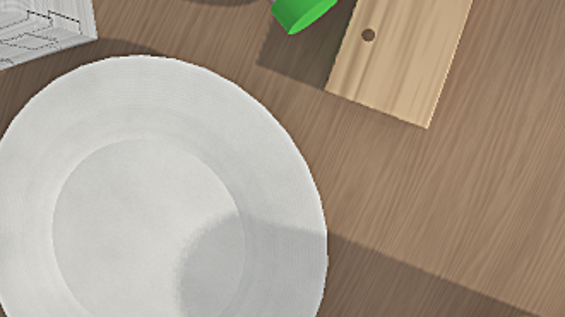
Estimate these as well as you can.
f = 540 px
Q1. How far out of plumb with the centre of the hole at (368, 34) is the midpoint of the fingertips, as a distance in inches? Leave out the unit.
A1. 3.6

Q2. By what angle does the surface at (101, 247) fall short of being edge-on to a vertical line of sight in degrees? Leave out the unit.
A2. 90

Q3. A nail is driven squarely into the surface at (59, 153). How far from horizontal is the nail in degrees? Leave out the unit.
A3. 68

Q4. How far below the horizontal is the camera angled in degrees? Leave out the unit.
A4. 83

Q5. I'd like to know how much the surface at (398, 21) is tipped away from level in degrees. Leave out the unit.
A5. 0

